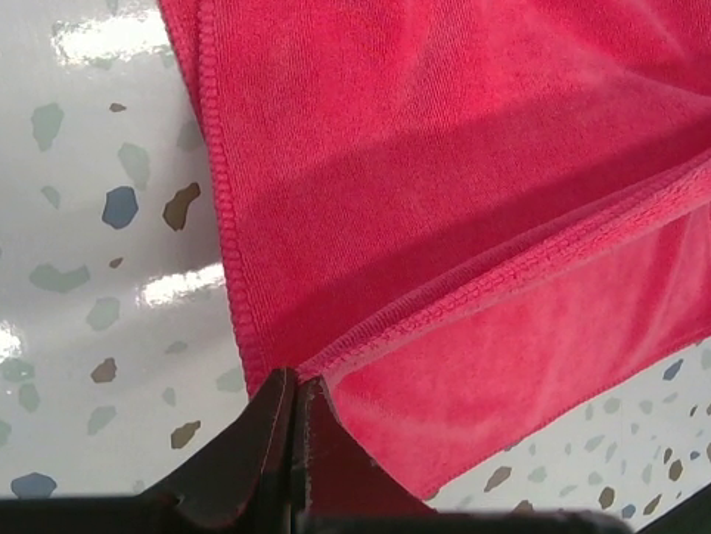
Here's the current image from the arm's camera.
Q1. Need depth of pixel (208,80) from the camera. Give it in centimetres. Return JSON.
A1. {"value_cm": 20.4}

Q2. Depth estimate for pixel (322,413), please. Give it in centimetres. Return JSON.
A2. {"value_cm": 10.8}

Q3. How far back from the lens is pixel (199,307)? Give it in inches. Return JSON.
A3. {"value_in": 9.0}

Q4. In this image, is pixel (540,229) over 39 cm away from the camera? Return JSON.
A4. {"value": false}

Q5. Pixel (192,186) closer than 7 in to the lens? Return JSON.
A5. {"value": false}

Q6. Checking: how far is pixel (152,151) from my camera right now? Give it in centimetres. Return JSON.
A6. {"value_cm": 20.6}

